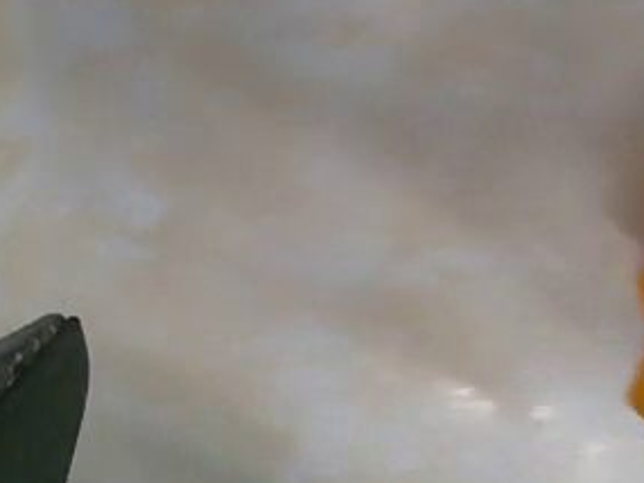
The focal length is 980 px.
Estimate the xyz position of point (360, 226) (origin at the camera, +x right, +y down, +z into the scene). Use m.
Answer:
(0.008, -0.003, 0.193)

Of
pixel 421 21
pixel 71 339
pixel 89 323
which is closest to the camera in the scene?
pixel 71 339

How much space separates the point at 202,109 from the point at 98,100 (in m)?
0.021

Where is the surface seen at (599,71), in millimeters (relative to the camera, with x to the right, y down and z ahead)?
(49, -30, 167)

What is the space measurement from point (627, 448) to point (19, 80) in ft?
0.477

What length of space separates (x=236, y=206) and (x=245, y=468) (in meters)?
0.069

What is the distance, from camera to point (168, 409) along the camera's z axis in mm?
228

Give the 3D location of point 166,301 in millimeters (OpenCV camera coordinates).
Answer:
(-33, 13, 213)

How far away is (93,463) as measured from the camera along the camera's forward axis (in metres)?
0.241

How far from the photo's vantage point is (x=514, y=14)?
0.166 meters

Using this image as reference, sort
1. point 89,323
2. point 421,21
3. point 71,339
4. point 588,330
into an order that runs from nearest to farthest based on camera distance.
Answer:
point 71,339 < point 421,21 < point 588,330 < point 89,323

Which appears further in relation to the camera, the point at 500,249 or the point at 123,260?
the point at 123,260

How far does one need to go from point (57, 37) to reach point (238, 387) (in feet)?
0.276

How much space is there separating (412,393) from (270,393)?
32 mm

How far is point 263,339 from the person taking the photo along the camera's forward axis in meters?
0.212

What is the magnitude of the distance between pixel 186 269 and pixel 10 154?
4.2 cm

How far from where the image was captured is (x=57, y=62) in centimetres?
19.0

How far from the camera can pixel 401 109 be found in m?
0.179

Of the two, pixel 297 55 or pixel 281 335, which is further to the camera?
pixel 281 335

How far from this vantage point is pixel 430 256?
0.635ft

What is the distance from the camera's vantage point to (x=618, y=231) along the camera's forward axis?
0.182 meters

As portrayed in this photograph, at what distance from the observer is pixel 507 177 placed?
181 mm

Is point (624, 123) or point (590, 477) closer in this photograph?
point (624, 123)
